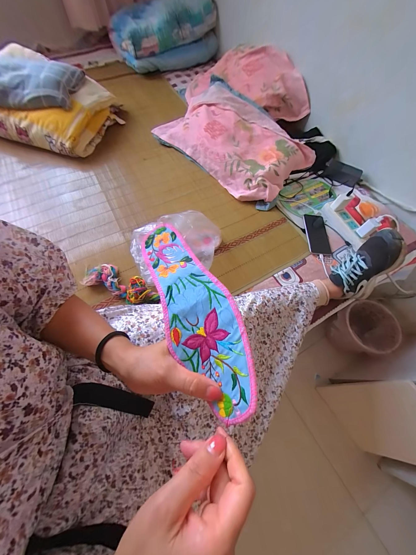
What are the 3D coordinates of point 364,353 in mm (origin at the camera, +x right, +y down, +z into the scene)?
(781, 377, 1036)

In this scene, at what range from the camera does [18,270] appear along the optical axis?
0.810 ft

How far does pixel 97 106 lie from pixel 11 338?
99.4cm

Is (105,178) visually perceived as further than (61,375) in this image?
Yes

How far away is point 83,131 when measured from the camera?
0.801m

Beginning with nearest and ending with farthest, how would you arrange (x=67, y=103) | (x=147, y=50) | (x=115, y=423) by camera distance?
(x=115, y=423) < (x=67, y=103) < (x=147, y=50)

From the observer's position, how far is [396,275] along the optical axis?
79.4 cm

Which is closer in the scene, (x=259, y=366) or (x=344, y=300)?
(x=259, y=366)

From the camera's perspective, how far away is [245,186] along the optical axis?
72.9cm

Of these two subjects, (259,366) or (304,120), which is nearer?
(259,366)

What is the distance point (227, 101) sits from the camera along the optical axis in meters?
0.786

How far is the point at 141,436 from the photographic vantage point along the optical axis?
0.443 metres

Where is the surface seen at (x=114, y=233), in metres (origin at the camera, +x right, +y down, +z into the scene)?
(-0.304, -0.144, 0.680)

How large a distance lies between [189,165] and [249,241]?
40.3cm

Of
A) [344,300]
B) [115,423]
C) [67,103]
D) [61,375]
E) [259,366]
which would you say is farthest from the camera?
[67,103]

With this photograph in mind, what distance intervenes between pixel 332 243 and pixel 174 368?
27.37 inches

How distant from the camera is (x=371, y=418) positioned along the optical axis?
81.4cm

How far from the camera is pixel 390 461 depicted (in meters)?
0.847

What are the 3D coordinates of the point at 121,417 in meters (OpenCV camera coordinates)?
(-0.153, 0.249, 0.370)

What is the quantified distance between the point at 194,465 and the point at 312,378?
1109 mm

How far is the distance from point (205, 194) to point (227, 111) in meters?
0.333

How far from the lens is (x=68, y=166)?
83.8 cm

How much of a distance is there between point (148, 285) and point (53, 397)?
389mm
